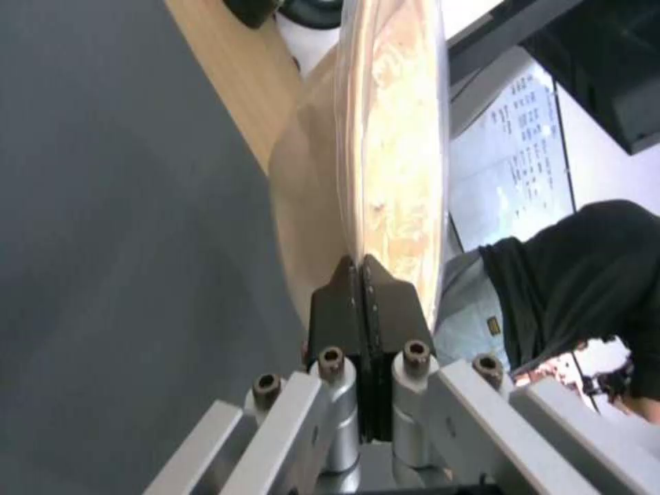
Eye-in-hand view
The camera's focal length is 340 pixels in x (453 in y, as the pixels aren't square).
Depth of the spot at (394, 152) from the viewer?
19.0 centimeters
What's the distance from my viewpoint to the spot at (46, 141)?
14.5 centimeters
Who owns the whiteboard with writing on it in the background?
I can't tell from the photo.
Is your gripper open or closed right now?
My gripper's black fingertips are closed together.
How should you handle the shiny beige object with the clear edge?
Hold its edge gently but securely.
